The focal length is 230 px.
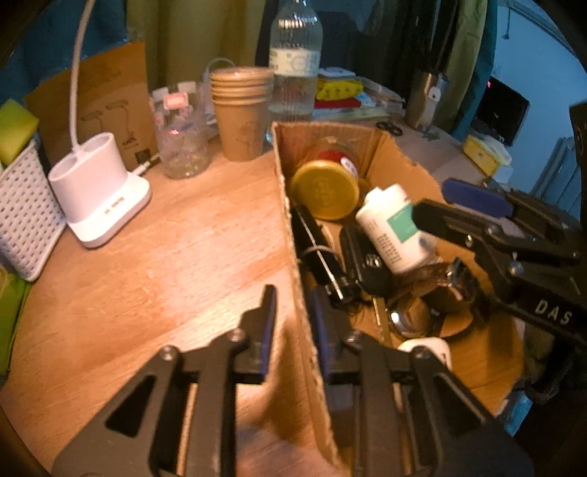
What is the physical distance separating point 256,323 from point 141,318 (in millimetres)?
103

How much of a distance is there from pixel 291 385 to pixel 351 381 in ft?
0.21

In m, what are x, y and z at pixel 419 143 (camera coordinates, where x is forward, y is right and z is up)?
(0.381, 0.264, 0.193)

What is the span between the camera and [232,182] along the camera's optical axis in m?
0.24

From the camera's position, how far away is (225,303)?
5.76 inches

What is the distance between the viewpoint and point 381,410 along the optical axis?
0.145 feet

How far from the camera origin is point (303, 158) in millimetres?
218

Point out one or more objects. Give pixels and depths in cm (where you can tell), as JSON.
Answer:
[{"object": "cardboard box", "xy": [294, 235]}, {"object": "computer mouse", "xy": [435, 344], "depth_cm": 11.1}, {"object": "wooden table", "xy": [165, 257], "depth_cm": 16.4}]

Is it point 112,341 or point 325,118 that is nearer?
point 112,341

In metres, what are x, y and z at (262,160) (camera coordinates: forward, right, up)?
(0.270, -0.037, 0.095)

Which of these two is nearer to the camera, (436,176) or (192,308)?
(192,308)

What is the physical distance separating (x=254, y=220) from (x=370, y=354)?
155 mm

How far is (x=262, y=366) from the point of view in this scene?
7.0cm

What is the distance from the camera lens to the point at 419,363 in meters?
0.06

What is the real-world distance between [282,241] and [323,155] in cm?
8.0

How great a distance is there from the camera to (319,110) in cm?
38.0

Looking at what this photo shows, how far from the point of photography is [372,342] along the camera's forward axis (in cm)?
7.3

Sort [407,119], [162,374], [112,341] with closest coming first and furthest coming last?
[162,374], [112,341], [407,119]
